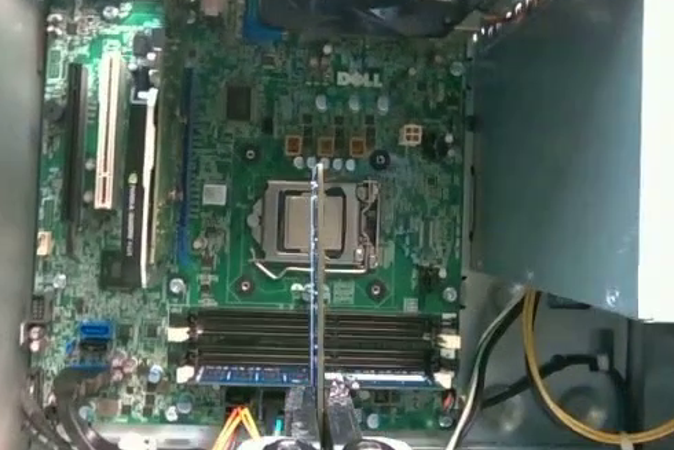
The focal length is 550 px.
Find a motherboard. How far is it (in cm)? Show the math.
Location: (190, 127)
Endpoints: (38, 196), (460, 208)
Apparent span = √((460 − 38)² + (208 − 196)²) = 422 px
Actual span ≈ 24.3 cm
Depth = focal length × actual span / apparent span = 550 × 24.3 / 422 = 31.7 cm
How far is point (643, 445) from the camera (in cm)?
31.0
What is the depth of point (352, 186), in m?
0.31
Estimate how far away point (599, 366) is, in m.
0.32
